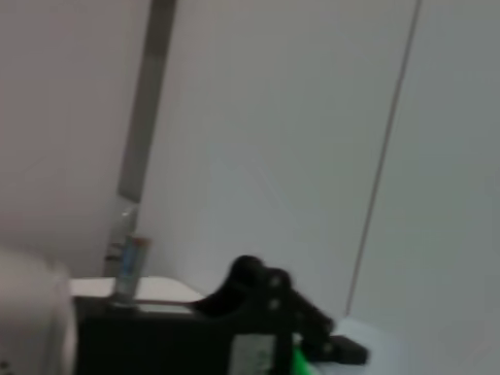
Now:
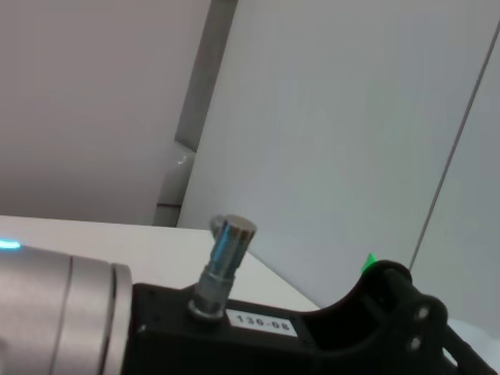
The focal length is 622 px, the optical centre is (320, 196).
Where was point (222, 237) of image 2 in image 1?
moved
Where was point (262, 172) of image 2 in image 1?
[206, 215]
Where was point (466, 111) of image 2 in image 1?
[386, 141]
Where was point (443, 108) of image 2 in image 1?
[366, 140]
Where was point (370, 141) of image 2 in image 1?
[304, 176]
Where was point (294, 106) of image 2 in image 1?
[231, 150]
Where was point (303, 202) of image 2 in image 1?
[248, 239]
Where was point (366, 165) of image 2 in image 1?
[303, 198]
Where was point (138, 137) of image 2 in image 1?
[82, 193]
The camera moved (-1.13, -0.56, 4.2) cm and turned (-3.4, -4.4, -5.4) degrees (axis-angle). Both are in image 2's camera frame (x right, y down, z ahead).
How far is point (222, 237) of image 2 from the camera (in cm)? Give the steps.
Match in image 1: it moved, so can't triangulate
Estimated depth: about 15.7 cm
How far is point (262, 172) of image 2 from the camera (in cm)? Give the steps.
Match in image 1: (206, 215)
Lens distortion: small
With the camera's turn undone = (206, 215) rotated by (3.4, 4.4, 5.4) degrees = (255, 170)
Shift in x = 255 - 262 = -7 px, too small to triangulate
Estimated depth: about 77.2 cm
